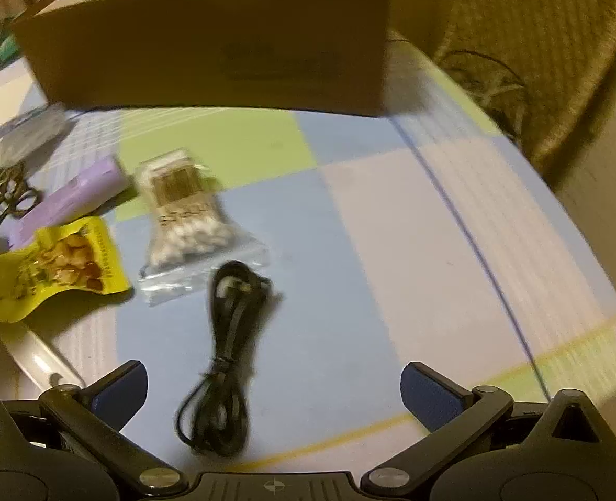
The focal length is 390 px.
Prompt: which is nearer, the point at <571, 370> or the point at <459, 166>
Answer in a sentence.
Response: The closer one is the point at <571, 370>.

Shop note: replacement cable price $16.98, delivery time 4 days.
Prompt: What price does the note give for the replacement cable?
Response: The replacement cable is priced at $16.98.

Prompt: How far is the yellow snack packet near <60, 270> from the purple tube near <76, 196>, in centimetres? A rough figure will do. Answer in a sentence.
Response: They're about 7 centimeters apart.

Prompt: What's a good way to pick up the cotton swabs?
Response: Gently, by the plastic bag

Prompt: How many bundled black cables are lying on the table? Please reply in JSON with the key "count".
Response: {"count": 1}

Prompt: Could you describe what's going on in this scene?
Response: A gripper is positioned over a table with a pastel checked covering, facing a bundled black cable. To the left are a clear bag of cotton swabs, a shiny yellow packet and a purple cylindrical item, among other small things. A brown cardboard box stands at the back, and a woven surface is visible at the upper right.

Prompt: The yellow snack packet near <60, 270> is it farther from camera than the purple tube near <76, 196>? (yes/no)
Response: No.

